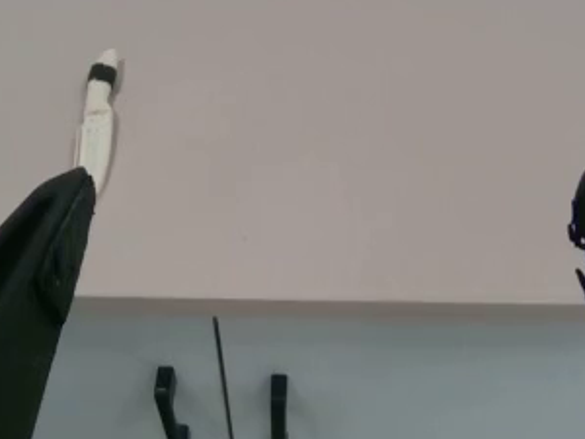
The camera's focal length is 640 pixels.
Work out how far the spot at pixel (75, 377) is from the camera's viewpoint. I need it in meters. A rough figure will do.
I'd say 0.48 meters.

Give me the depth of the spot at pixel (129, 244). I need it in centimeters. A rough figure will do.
The depth is 43 centimeters.

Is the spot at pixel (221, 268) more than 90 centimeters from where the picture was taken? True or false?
False

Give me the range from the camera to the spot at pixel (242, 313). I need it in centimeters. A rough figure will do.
Estimated at 40 centimeters.

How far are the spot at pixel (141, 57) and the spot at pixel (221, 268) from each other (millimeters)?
Looks like 268 millimeters.

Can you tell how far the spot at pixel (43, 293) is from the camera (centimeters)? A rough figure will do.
The depth is 9 centimeters.

